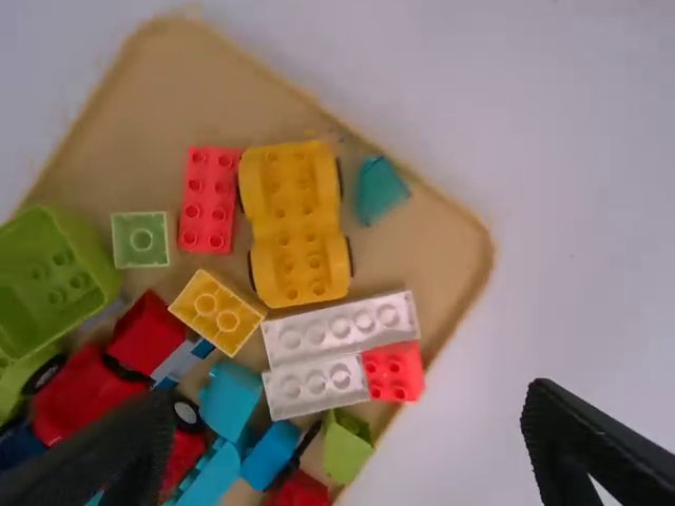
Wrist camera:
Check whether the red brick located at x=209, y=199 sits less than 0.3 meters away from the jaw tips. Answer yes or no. yes
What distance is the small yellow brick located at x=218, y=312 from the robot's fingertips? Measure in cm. Approximately 18 centimeters.
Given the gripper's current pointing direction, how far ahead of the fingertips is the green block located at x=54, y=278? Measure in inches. 6 inches along the approach axis.
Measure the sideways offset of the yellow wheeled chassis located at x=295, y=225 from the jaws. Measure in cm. It comes to 3 centimeters to the left.
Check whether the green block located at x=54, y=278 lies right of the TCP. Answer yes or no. no
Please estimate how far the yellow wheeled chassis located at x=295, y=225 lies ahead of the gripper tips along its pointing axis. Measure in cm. It's 17 centimeters.
